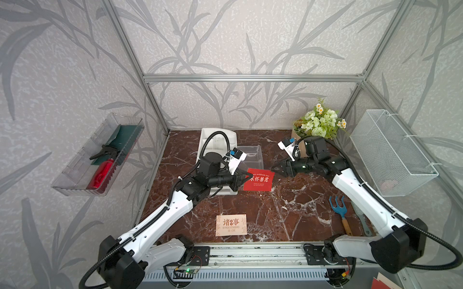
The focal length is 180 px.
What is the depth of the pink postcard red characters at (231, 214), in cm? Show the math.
Endpoints: (216, 214), (246, 213)
True size ≈ 14.5 cm
Size in the image = √((246 − 216)² + (214 − 213)²) = 30 px
Distance from the camera = focal length × true size ÷ size in the image = 180 × 14.5 ÷ 30 = 87.0 cm
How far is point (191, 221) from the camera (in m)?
0.85
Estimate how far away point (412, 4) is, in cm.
70.6
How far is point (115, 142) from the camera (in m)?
0.72
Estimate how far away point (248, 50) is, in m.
0.88
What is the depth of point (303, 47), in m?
0.86
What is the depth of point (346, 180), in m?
0.50
